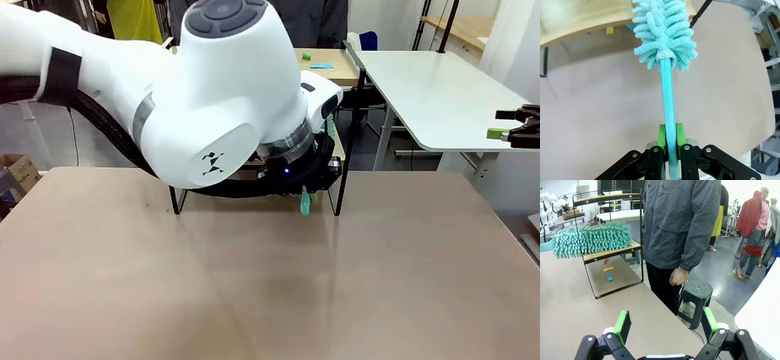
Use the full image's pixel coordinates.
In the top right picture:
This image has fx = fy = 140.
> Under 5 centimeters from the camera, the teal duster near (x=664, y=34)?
No
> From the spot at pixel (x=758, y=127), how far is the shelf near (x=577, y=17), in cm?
63.8 centimeters or so.
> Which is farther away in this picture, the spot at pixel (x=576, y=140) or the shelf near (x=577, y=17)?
The spot at pixel (x=576, y=140) is further away.
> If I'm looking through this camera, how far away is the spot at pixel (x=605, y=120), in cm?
32.2 centimeters, roughly.
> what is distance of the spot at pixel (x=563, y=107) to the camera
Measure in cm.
Looks like 30.1 centimeters.
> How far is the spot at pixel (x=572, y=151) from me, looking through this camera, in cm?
It's about 29.3 centimeters away.
